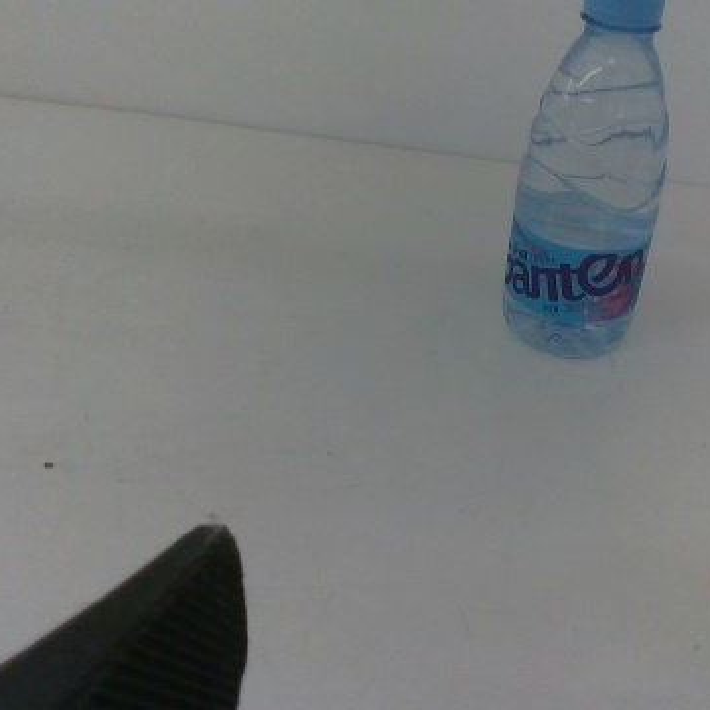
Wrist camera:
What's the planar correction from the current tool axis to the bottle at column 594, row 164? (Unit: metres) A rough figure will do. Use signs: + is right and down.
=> [0.05, -0.02]
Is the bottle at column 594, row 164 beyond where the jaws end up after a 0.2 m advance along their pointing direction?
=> yes
